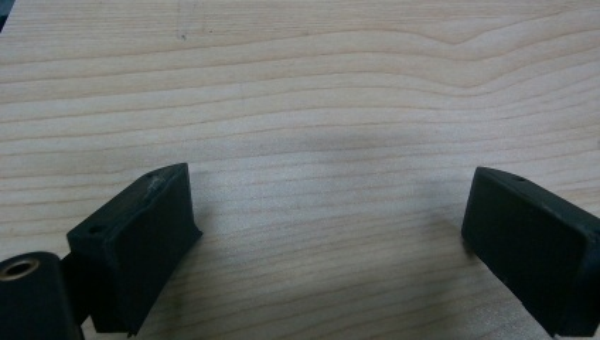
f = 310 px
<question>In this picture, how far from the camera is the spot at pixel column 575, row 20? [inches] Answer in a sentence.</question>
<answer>The spot at pixel column 575, row 20 is at a depth of 5.6 inches.</answer>
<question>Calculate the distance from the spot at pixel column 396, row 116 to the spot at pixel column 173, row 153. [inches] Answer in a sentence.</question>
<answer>Measured in 3D, the distance from the spot at pixel column 396, row 116 to the spot at pixel column 173, row 153 is 3.3 inches.</answer>
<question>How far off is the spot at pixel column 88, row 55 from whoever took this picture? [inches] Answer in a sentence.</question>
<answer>The spot at pixel column 88, row 55 appears at a camera distance of 5.1 inches.</answer>
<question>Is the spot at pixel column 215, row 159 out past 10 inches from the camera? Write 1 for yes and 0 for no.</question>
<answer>0</answer>
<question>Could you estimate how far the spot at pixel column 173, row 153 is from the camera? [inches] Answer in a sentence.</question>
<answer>The spot at pixel column 173, row 153 sits 4.3 inches from the camera.</answer>
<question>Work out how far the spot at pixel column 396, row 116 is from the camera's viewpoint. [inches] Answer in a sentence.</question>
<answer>As far as I can tell, the spot at pixel column 396, row 116 is 4.6 inches from the camera.</answer>
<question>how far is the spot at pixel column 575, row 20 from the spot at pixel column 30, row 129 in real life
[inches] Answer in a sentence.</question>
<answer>The distance from the spot at pixel column 30, row 129 to the spot at pixel column 575, row 20 is 9.3 inches.</answer>
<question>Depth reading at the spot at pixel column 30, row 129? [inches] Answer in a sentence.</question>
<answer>The distance between the camera and the spot at pixel column 30, row 129 comes out to 4.4 inches.</answer>
